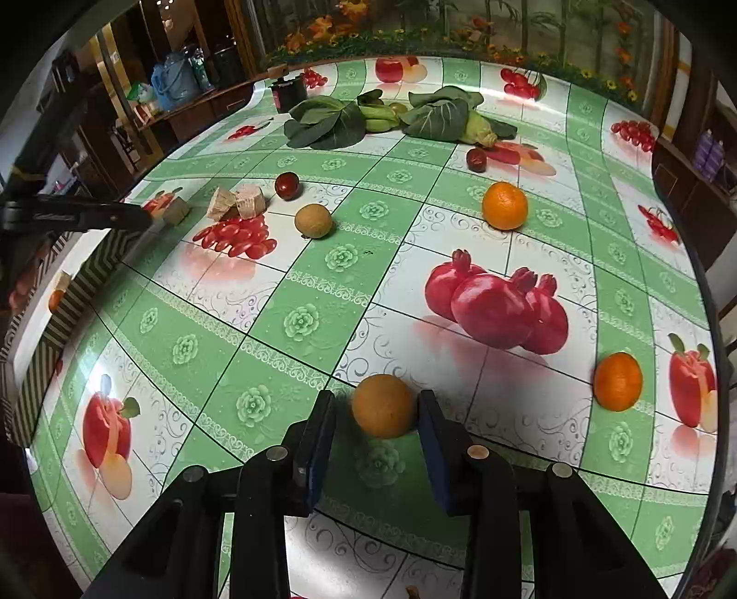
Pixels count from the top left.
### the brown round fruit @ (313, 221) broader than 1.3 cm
yes

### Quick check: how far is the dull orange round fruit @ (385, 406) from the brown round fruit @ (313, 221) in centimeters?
12.4

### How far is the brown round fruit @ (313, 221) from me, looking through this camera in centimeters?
17.1

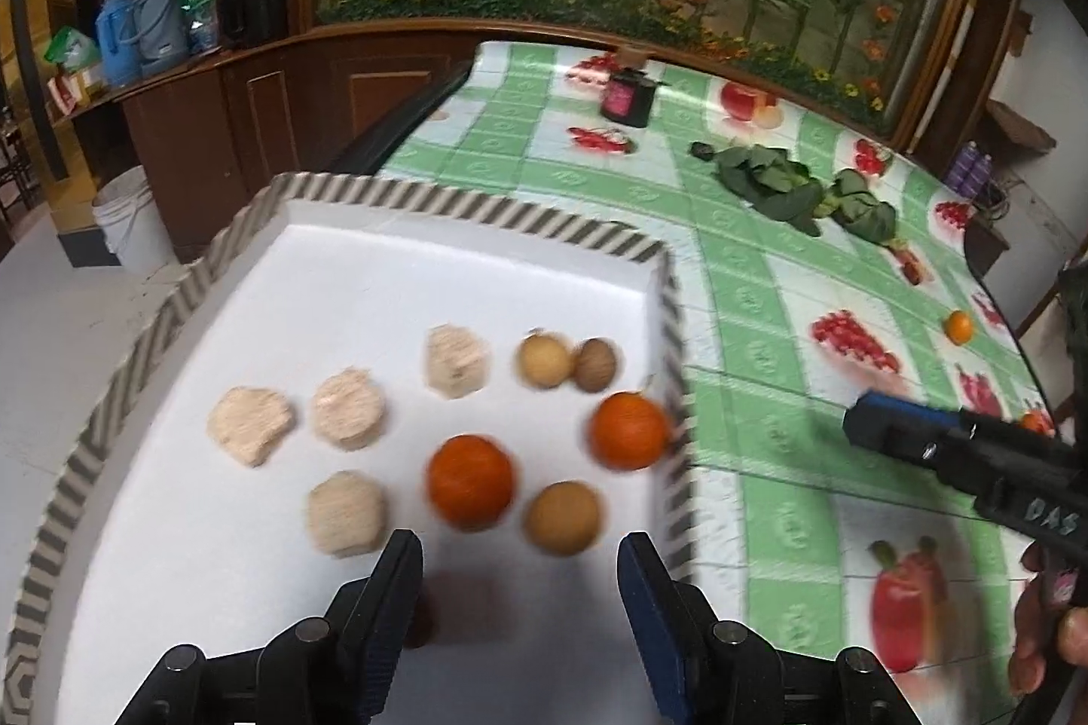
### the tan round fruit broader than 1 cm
yes

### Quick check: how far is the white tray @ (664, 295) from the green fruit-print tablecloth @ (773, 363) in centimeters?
8.2

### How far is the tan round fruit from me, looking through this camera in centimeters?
15.4

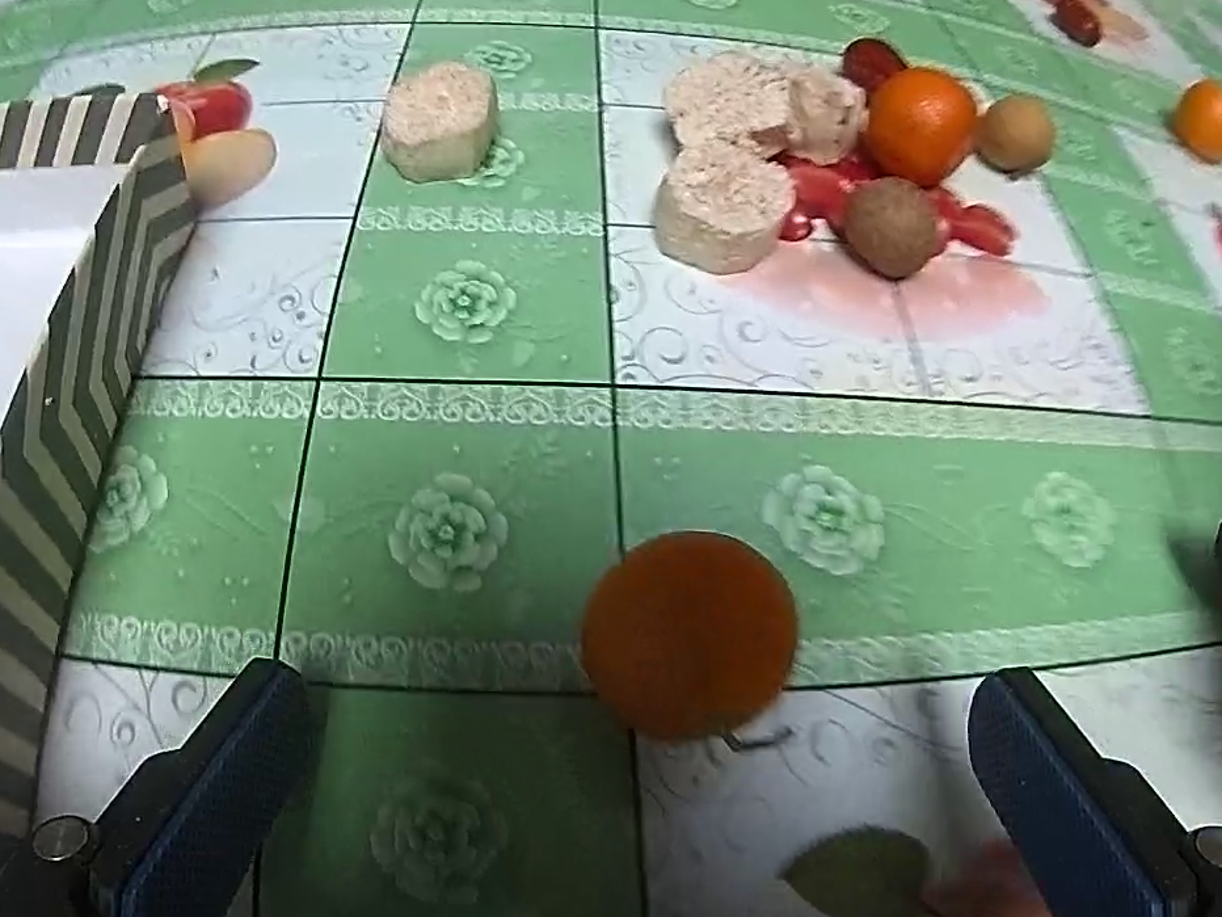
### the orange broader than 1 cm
yes

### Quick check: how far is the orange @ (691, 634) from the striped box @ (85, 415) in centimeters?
11.3

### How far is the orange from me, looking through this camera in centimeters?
10.7

